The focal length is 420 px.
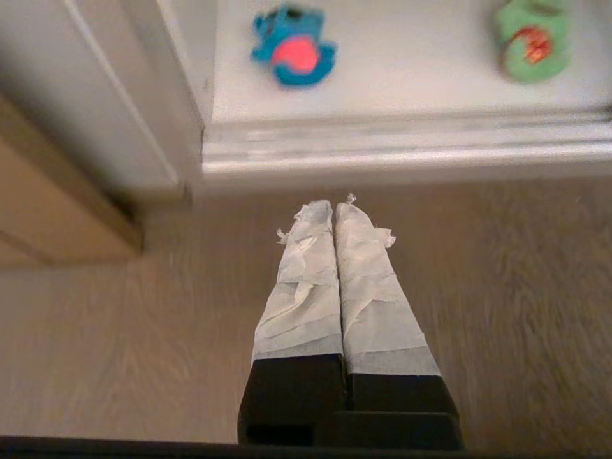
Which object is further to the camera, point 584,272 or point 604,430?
point 584,272

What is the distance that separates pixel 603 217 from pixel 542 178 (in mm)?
124

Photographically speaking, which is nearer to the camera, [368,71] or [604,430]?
[604,430]

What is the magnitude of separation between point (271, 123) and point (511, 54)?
43.8 cm

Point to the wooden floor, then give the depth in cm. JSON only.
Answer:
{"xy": [517, 306], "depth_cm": 71.0}

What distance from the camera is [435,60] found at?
2.623 feet

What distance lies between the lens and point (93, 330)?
0.688 m

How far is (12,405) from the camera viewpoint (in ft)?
2.113

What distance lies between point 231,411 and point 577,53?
902 millimetres

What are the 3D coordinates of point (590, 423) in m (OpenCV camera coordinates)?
(0.435, 0.298, 0.645)

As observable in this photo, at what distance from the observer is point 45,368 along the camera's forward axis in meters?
0.666

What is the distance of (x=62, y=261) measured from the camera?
2.336 ft

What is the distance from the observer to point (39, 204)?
1.688 ft

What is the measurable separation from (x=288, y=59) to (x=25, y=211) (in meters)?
0.472

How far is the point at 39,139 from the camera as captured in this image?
0.444m

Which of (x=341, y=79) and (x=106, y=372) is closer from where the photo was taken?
(x=106, y=372)

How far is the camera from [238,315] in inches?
27.55

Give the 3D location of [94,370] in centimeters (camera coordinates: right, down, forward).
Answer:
(-35.1, 23.3, 66.5)
